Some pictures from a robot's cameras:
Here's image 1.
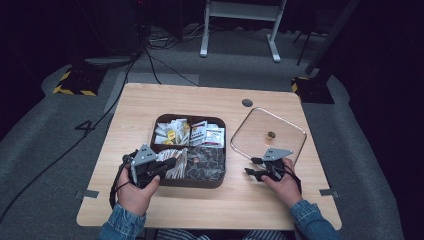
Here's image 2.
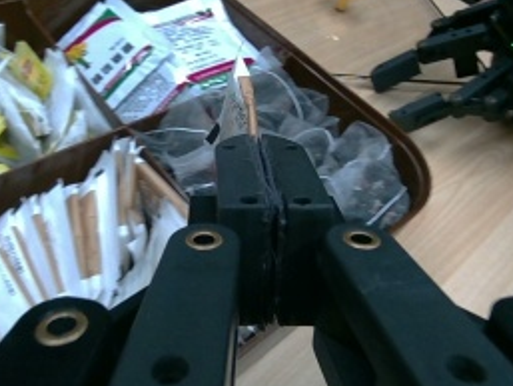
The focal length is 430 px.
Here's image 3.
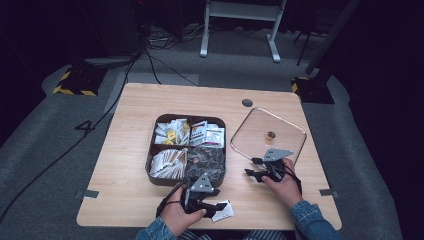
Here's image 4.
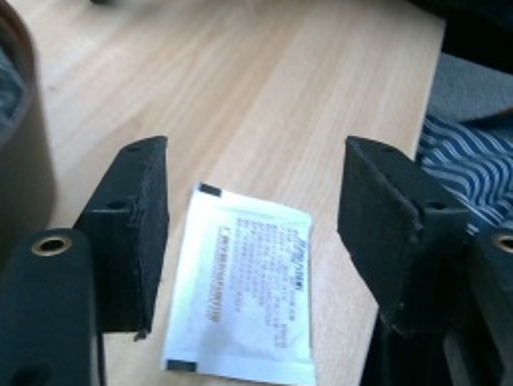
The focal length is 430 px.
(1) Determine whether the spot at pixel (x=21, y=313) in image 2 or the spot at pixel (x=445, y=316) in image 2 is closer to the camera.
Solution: the spot at pixel (x=445, y=316) in image 2
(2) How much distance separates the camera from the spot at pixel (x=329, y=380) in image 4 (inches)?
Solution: 6.0 inches
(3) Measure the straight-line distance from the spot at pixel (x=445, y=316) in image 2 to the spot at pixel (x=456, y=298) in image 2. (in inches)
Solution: 9.1 inches
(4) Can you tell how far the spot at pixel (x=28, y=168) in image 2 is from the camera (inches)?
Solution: 7.7 inches
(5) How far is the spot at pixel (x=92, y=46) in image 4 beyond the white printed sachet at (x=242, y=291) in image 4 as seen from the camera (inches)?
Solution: 1.6 inches
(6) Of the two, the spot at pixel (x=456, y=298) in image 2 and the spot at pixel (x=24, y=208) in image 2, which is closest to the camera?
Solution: the spot at pixel (x=24, y=208) in image 2
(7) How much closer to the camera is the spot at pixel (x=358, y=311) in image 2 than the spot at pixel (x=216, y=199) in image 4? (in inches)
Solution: 4.2 inches
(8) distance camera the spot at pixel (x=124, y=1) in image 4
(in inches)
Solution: 8.7 inches
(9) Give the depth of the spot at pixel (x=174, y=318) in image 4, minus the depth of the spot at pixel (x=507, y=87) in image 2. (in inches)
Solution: -6.5 inches
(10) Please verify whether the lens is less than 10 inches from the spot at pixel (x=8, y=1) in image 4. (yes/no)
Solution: yes
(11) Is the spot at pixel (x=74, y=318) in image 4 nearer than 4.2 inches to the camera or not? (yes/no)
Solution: yes
